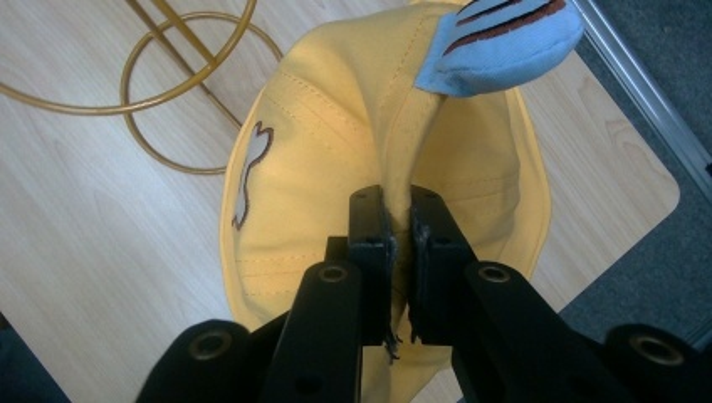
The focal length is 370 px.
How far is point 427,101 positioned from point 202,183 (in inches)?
11.99

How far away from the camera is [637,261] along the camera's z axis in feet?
3.621

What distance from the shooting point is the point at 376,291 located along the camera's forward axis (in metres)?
0.081

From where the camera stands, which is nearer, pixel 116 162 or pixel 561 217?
pixel 116 162

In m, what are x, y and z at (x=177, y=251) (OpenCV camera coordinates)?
(-0.168, 0.047, 0.342)

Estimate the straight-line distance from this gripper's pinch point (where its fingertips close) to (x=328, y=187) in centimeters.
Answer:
3.1

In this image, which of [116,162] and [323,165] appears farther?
[116,162]

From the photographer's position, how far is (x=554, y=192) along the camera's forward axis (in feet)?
1.242

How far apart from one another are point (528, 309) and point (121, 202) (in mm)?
373

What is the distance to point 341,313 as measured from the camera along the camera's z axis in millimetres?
62

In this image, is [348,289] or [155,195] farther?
[155,195]

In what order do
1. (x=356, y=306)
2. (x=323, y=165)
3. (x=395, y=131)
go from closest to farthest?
1. (x=356, y=306)
2. (x=395, y=131)
3. (x=323, y=165)

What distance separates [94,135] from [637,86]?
52.52 inches

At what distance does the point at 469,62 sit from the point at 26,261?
419 mm

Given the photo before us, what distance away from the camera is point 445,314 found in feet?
0.265

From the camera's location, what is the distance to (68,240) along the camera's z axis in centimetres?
33.4

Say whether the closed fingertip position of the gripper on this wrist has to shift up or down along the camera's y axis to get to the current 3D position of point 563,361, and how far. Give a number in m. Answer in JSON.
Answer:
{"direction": "down", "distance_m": 0.016}

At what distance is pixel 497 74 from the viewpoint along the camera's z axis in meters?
0.075

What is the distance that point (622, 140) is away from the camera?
1.274ft

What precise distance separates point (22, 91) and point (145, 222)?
0.165 m

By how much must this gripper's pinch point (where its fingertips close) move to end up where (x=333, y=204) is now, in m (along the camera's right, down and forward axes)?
(-0.017, -0.005, 0.021)

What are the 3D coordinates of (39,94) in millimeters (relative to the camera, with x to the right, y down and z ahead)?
(-295, -99, 338)

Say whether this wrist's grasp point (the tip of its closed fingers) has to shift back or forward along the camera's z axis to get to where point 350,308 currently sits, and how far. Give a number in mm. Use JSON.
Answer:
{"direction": "back", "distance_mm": 49}

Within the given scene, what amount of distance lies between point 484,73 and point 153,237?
347mm

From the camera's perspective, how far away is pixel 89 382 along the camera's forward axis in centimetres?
32.9

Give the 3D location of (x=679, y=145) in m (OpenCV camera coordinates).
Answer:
(0.971, -0.168, 1.087)

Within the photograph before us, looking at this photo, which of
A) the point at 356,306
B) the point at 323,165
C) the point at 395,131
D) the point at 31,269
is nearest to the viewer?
the point at 356,306
